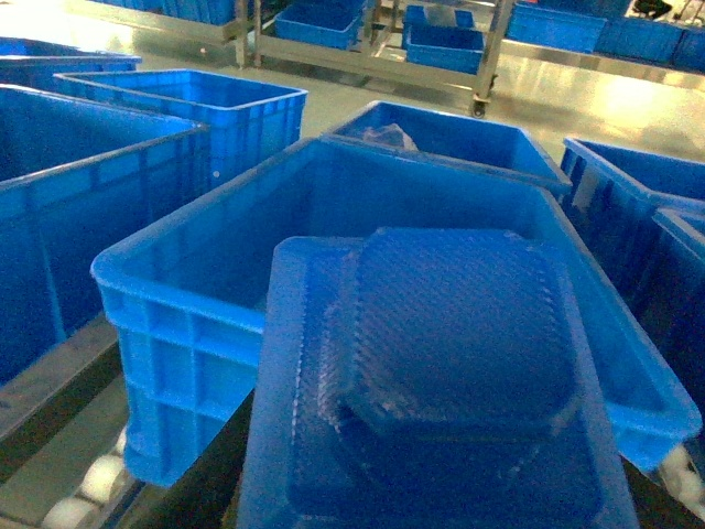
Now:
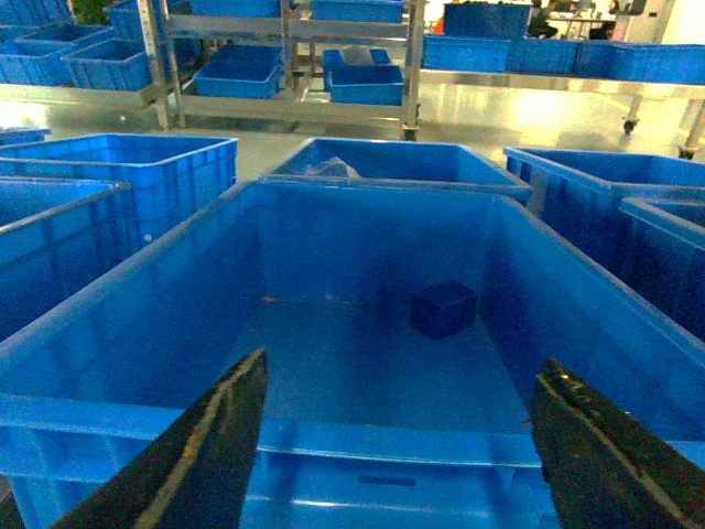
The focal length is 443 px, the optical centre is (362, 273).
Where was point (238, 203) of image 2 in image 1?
[300, 157]
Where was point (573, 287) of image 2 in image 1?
[572, 279]
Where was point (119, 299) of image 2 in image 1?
[198, 224]
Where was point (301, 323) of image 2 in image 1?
hidden
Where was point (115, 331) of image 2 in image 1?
[192, 248]
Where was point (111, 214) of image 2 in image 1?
[192, 150]
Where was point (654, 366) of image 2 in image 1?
[610, 352]
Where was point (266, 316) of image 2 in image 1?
hidden
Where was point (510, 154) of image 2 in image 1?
[569, 146]
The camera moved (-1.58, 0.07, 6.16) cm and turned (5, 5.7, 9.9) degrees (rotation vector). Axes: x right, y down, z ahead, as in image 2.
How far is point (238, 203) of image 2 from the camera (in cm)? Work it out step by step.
Match in image 1: (300, 157)
Lens distortion: small
Corrected for the turn = (300, 157) rotated by (-5, -5.7, -9.9) degrees = (240, 211)
Disparity in y = 211 − 203 = 8 px, too small to triangulate
Depth ≈ 47.9 cm
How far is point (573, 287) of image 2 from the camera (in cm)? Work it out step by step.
Match in image 1: (572, 279)
Lens distortion: small
Corrected for the turn = (572, 279) rotated by (-5, -5.7, -9.9) degrees = (522, 285)
Disparity in x = 522 − 573 = -51 px
Pixels from centre = 522 − 362 = 160 px
Depth = (focal length × move right − pixels from centre × move ahead) ÷ disparity = (443 × (-1.58) − 160 × 6.16) ÷ (-51) = (-699.94 − 985.6) ÷ (-51) = -1685.54 ÷ (-51) = 33.0 cm
